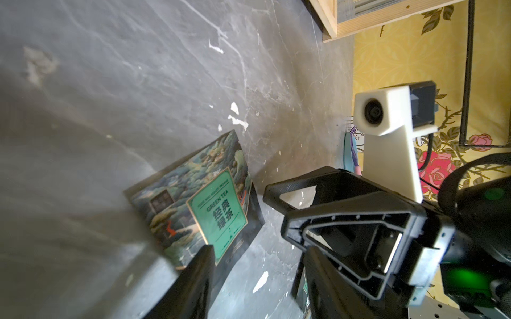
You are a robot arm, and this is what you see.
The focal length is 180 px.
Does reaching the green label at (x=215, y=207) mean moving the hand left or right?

Left

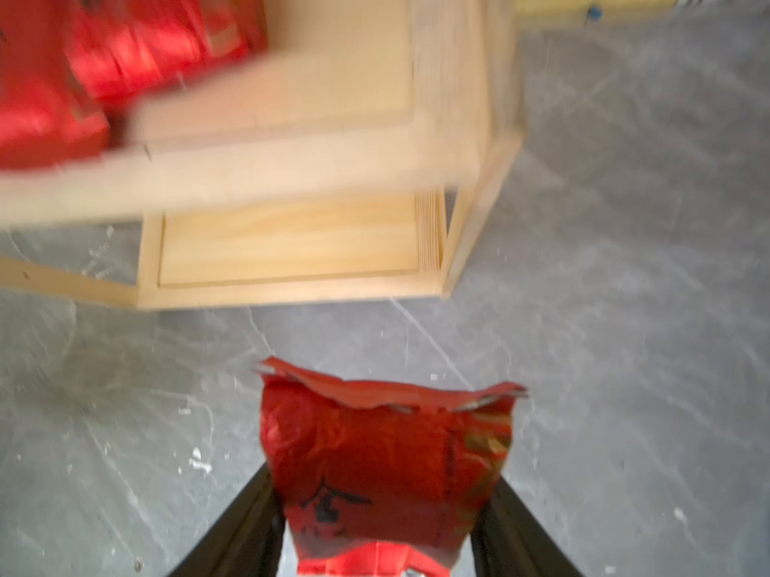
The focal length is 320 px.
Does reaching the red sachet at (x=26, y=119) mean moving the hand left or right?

Left

